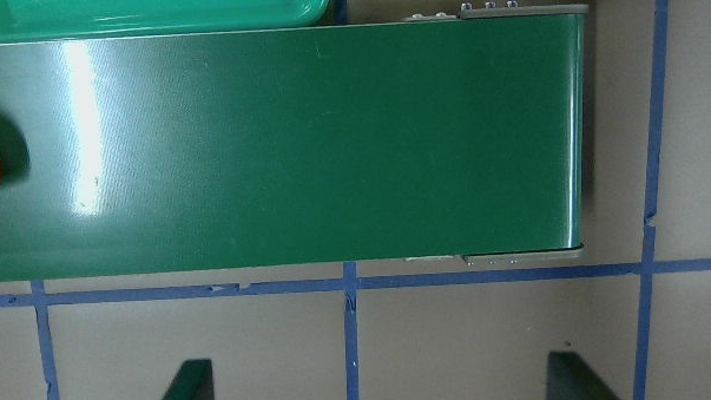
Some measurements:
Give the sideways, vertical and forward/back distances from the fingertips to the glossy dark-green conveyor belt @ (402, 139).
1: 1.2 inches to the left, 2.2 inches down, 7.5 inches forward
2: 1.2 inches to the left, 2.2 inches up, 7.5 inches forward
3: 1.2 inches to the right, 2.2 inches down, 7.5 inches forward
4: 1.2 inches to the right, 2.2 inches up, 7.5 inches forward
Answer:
4
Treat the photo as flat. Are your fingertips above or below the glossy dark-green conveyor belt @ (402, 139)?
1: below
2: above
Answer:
1
